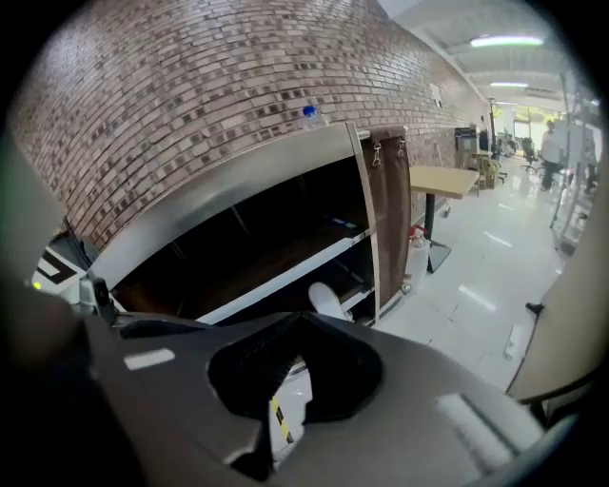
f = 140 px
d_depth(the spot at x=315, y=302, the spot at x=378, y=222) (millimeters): 145
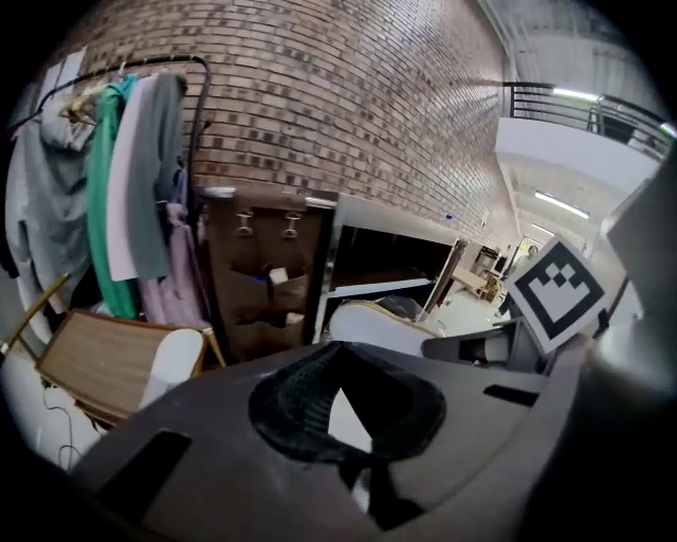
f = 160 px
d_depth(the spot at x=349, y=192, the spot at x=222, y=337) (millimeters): 473
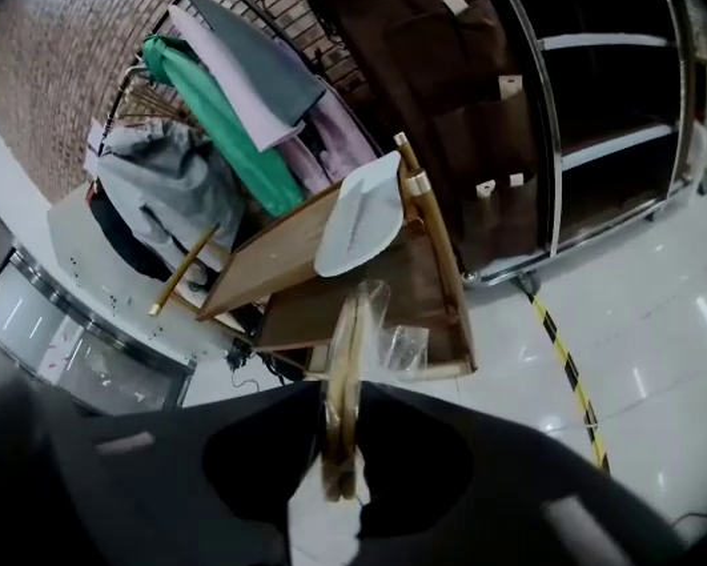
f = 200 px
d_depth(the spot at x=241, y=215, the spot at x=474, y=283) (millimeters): 227
